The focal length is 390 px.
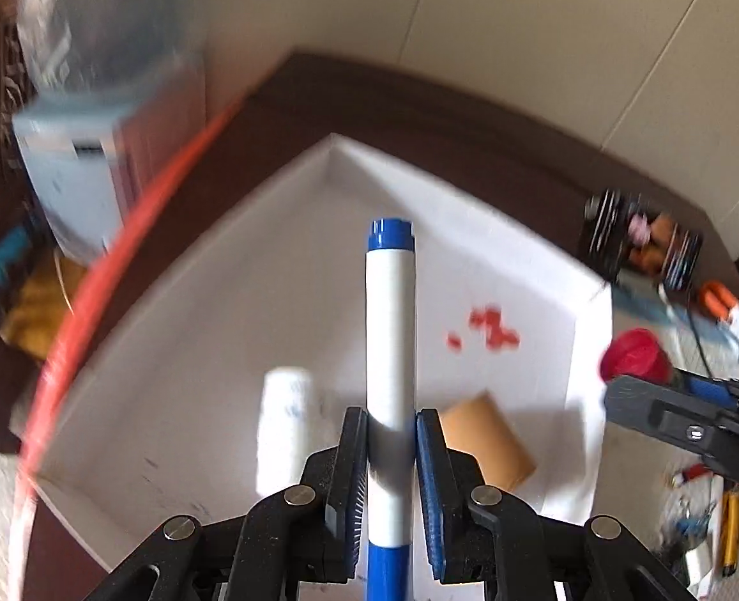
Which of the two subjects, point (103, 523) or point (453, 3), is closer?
point (103, 523)

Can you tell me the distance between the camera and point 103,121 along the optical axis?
392mm

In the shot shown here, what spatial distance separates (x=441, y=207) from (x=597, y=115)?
1.595 ft

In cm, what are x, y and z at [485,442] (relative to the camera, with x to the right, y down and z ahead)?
(5.2, 6.4, 16.4)

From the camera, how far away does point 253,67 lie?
1.890 ft

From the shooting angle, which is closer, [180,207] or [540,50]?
[180,207]

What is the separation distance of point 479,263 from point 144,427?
259 mm

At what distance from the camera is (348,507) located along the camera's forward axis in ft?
0.247

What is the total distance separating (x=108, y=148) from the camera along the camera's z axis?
0.416 metres

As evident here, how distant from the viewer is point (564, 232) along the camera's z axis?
36.6 centimetres

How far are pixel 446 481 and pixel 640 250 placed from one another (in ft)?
1.171

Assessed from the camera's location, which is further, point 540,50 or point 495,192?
point 540,50

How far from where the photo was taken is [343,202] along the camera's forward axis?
0.307 m

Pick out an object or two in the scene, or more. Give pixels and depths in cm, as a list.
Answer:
- white tray [522, 269]: 29.6 cm

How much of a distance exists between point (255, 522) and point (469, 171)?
1.284 ft

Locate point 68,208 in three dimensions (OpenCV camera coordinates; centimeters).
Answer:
(-50.2, -16.2, 50.3)

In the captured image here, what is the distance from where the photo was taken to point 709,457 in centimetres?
8.3

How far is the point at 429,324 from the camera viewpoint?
0.837 ft
